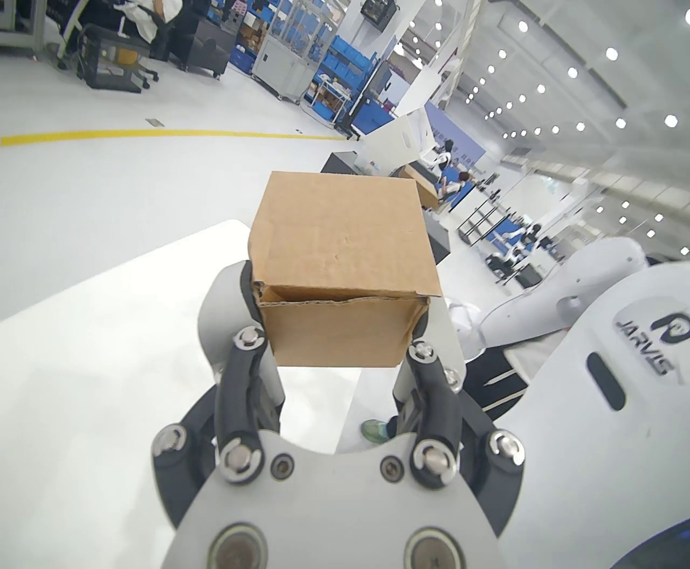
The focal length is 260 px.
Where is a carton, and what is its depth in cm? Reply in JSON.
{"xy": [340, 249], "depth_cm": 10.5}
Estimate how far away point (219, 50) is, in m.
3.582
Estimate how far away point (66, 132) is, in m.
1.518
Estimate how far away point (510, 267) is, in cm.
596.8
